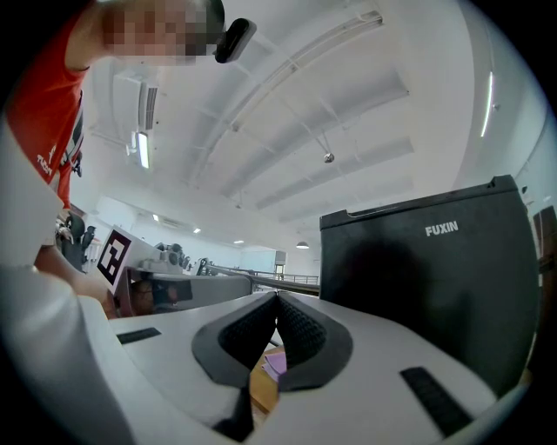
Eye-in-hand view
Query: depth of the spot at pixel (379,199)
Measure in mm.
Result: around 3938 mm
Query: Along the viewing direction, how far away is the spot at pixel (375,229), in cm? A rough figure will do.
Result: around 17 cm
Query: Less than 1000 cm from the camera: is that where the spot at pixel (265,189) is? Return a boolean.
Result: true
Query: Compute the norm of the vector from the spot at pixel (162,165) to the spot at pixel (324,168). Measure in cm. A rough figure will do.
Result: around 476 cm
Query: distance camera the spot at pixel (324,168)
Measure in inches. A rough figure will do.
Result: around 130 in
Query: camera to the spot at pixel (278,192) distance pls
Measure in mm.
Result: around 4630 mm
